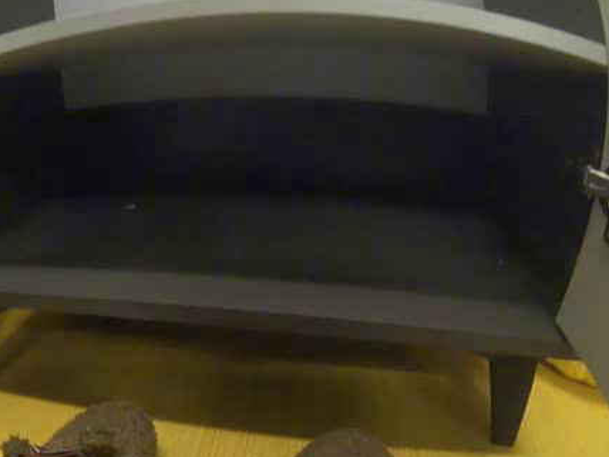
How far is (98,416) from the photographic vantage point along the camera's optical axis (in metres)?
0.230

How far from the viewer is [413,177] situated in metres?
0.502

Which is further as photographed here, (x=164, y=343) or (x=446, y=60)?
(x=446, y=60)

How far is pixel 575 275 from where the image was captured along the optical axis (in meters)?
0.245

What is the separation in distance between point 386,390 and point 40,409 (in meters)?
0.286

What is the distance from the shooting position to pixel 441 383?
0.367m

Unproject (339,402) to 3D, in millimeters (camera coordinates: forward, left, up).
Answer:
(333, -31, -151)

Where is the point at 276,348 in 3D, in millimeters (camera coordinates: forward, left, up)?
(397, 24, -121)

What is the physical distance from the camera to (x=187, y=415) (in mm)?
301

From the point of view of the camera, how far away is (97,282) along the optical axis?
274 mm

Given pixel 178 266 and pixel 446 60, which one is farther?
pixel 446 60

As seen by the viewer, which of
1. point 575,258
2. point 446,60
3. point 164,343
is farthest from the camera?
point 446,60

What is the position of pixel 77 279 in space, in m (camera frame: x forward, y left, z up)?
(0.277, 0.151, -0.034)

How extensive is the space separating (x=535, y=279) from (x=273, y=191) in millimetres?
283

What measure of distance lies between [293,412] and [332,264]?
129mm

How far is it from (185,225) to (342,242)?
0.132m

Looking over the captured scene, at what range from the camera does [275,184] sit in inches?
20.07

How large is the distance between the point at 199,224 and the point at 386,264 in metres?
0.160

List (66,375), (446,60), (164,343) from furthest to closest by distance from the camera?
(446,60) → (164,343) → (66,375)

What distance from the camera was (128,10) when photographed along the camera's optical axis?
21.0cm

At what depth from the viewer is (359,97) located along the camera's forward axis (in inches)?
18.90
